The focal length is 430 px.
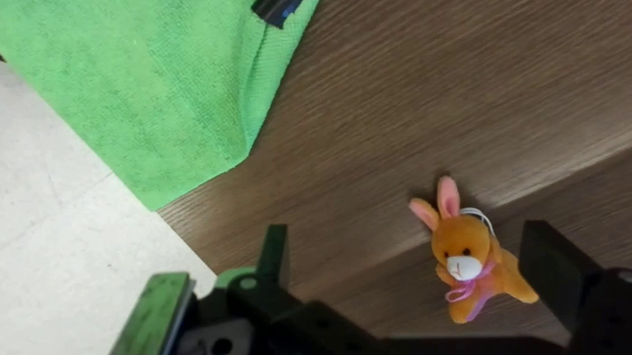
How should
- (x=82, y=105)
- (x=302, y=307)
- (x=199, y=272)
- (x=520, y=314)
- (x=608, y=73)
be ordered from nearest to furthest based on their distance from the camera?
(x=302, y=307) < (x=608, y=73) < (x=82, y=105) < (x=520, y=314) < (x=199, y=272)

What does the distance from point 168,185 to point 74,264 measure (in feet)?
3.717

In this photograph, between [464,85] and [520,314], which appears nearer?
[464,85]

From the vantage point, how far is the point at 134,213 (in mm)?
1123

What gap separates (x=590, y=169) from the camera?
0.257 meters

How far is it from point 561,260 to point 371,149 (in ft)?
0.508

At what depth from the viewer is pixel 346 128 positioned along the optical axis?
10.38 inches

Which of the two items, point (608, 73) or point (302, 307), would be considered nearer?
point (302, 307)

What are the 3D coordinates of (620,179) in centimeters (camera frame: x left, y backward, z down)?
(-18.8, -25.7, 0.1)

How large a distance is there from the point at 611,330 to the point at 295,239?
235 mm

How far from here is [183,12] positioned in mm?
237

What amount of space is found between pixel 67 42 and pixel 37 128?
960mm

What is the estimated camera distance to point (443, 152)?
26.3cm

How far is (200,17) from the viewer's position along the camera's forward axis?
238 millimetres

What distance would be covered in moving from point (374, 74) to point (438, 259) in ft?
0.456

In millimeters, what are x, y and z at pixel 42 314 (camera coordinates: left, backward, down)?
(835, -1339, 422)

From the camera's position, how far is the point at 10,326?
1.372 meters

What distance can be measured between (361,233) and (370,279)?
4.2cm

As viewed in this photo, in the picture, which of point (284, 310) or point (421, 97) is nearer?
point (284, 310)

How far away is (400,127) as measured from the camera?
0.850 ft

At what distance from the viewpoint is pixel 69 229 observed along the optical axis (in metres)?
1.176

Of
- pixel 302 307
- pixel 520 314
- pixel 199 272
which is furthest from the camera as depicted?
pixel 199 272

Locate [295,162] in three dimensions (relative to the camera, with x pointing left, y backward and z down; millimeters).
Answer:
(13, -278, -9)
